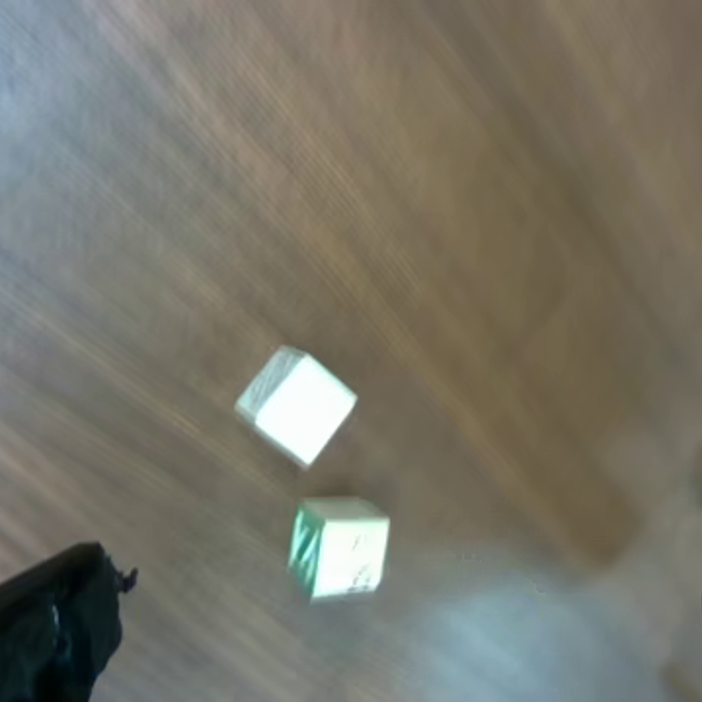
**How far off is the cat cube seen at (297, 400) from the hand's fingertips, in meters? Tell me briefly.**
Roughly 0.150 m.

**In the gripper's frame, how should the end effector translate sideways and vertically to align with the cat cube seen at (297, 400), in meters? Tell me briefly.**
Move the gripper 0.046 m left and 0.048 m down.

